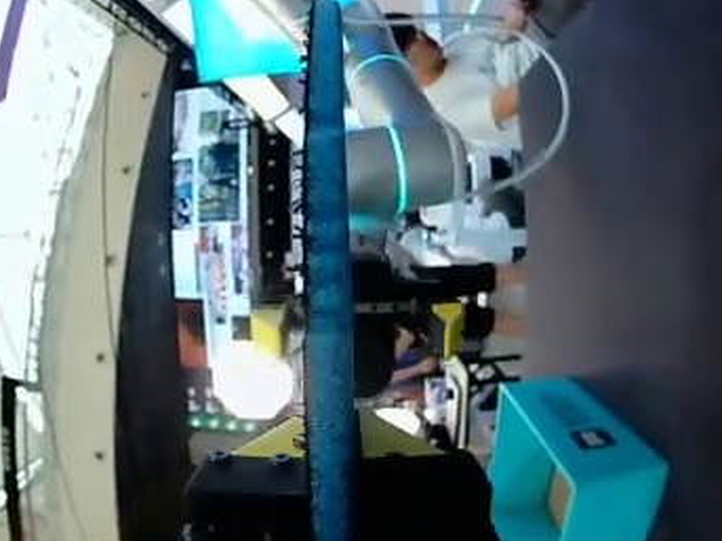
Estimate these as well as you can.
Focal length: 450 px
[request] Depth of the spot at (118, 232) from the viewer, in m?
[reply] 5.289m.
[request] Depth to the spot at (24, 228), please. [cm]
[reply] 405.9cm.
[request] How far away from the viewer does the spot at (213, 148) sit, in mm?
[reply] 6236mm.
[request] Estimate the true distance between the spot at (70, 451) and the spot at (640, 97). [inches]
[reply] 254.4in.
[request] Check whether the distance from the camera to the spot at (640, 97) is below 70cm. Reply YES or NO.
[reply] YES.
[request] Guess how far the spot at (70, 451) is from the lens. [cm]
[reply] 462.5cm.
